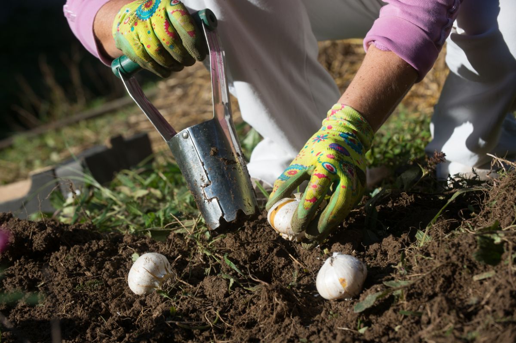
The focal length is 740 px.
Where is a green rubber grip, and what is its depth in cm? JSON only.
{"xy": [136, 68], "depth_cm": 86.6}
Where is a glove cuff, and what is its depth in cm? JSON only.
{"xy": [350, 123], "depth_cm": 79.2}
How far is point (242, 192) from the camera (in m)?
0.823
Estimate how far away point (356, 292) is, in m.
0.710
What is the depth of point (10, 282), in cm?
84.4
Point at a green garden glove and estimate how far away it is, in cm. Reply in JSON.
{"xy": [327, 172], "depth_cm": 76.4}
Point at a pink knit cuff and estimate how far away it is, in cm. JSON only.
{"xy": [403, 43], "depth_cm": 78.5}
